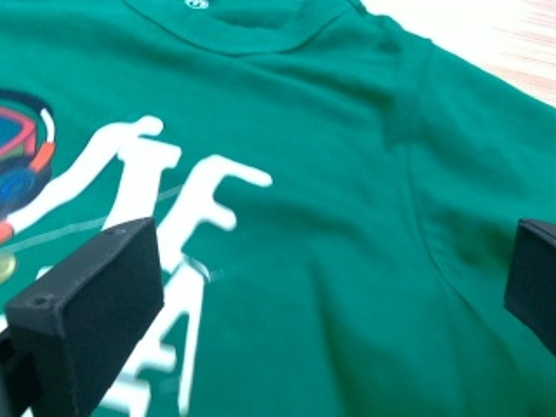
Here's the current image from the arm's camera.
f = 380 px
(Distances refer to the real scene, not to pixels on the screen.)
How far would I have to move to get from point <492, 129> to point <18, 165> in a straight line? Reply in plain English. From point <492, 129> to point <18, 165> it is 19.8 centimetres.
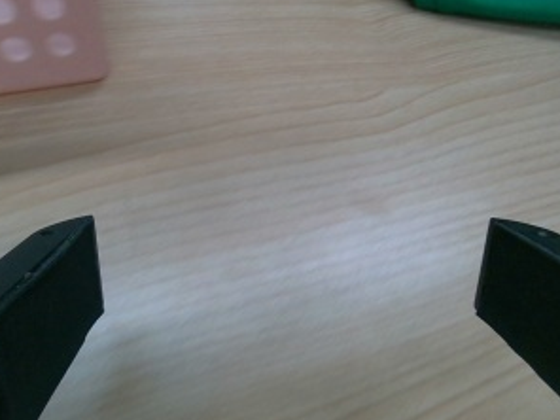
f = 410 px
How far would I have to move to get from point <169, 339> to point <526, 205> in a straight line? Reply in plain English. From point <169, 339> to point <526, 205> it is 14.6 centimetres.
